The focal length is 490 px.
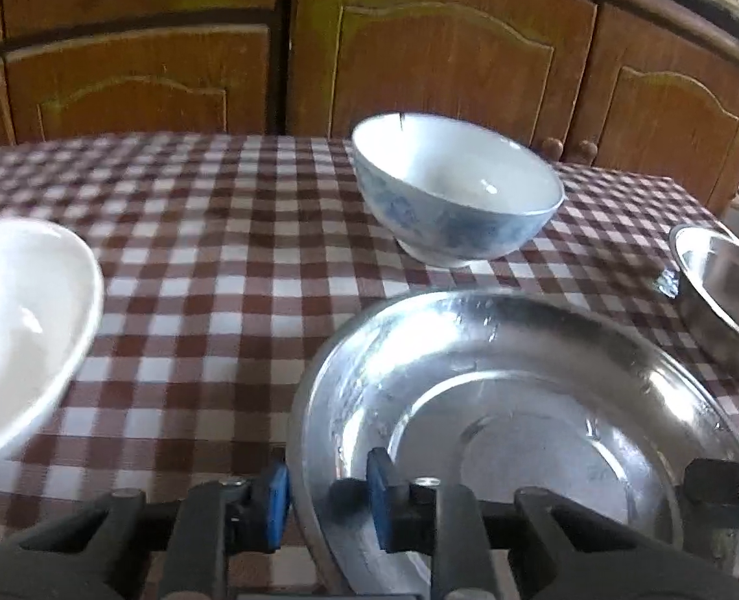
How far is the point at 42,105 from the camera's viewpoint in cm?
50.0

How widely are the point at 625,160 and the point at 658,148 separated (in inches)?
2.61

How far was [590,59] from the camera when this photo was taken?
534mm

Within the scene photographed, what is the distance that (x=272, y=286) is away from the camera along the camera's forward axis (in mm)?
258

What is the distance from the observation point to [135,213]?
0.984 ft

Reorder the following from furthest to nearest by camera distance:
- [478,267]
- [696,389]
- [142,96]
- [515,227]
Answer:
1. [142,96]
2. [478,267]
3. [515,227]
4. [696,389]

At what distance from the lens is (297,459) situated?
0.140 m

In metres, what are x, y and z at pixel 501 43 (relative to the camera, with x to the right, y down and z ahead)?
(0.166, -0.318, 0.523)

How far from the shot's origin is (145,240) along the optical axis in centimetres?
27.8

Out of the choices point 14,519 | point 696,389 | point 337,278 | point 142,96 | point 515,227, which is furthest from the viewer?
point 142,96

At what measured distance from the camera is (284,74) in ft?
1.797

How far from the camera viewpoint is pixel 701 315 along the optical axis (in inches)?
10.59

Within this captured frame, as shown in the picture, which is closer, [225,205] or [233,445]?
[233,445]

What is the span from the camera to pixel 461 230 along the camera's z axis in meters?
0.240

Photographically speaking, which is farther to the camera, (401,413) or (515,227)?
(515,227)

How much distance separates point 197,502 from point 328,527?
0.179ft

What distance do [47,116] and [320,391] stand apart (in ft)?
1.991

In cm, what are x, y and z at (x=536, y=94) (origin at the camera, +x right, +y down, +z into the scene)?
(21.9, -26.9, 56.4)

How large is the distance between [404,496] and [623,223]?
1.297ft

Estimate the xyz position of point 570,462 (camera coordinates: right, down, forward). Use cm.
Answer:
(8.5, 6.6, 18.2)

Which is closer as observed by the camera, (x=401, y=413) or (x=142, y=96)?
(x=401, y=413)

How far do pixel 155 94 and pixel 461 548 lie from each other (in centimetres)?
61.6

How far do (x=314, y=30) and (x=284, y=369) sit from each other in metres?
0.451
